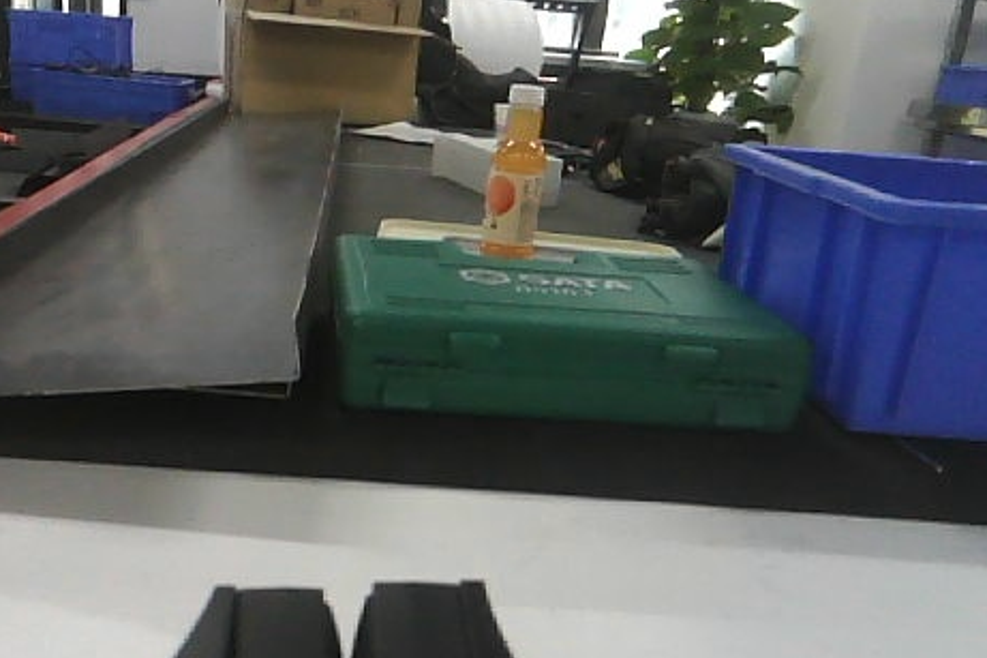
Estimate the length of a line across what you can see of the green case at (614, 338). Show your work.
Real span ≈ 33.9 cm
Opposite edges: (338, 319), (809, 353)
Span in the image = sqrt((809 - 338)^2 + (353 - 319)^2) = 472 px
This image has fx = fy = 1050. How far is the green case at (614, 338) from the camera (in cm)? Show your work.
Distance from the camera = focal length * real span / span in the image = 1050 * 33.9 / 472 = 75.4 cm
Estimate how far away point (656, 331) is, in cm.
75.2
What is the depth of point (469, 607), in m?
0.112
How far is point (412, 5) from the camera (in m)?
2.653
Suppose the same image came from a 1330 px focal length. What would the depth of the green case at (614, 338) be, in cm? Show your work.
Distance from the camera = focal length * real span / span in the image = 1330 * 33.9 / 472 = 95.5 cm
